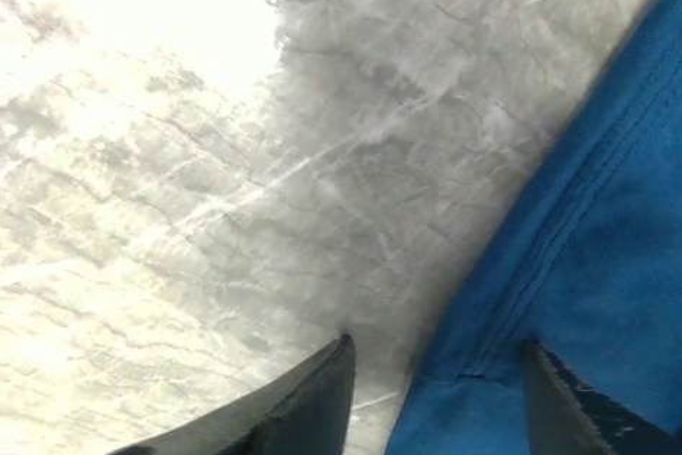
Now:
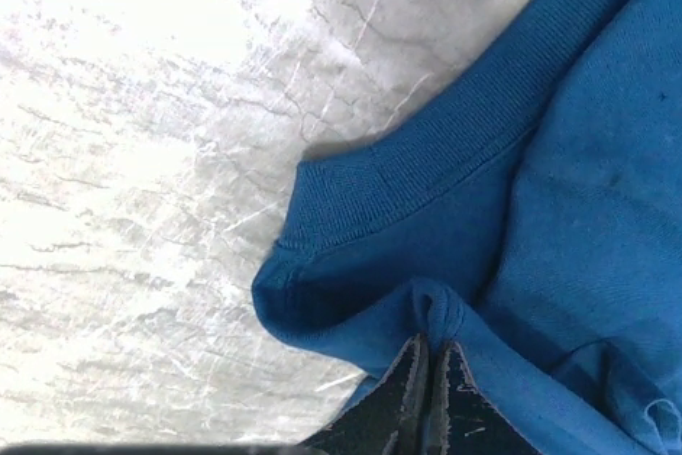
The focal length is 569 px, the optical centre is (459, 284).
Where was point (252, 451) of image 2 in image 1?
on the gripper
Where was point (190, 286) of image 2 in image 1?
[444, 101]
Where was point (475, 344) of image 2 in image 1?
moved
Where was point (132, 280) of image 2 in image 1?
[368, 78]
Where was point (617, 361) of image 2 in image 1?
out of view
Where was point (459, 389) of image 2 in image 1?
on the gripper
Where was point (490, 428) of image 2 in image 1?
on the gripper
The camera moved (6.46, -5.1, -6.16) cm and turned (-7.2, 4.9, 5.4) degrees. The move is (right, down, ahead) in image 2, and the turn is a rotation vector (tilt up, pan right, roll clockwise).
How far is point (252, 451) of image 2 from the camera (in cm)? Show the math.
Match in image 1: it moves with the camera, so can't triangulate
Estimated depth ≈ 3.4 cm
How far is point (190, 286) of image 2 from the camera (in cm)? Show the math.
Match in image 1: (444, 101)
Lens distortion: small
Without the rotation = (444, 101) rotated by (7.2, -4.9, -5.4) degrees = (371, 21)
Parallax in y = 21 − 286 = -265 px
Pixels from centre = 21 − 284 = -263 px
Depth = (focal length × move down − pixels from centre × move ahead) ÷ parallax = (569 × (-5.1) − (-263) × (-6.16)) ÷ (-265) = (-2901.9 − 1620.08) ÷ (-265) = -4521.98 ÷ (-265) = 17.1 cm
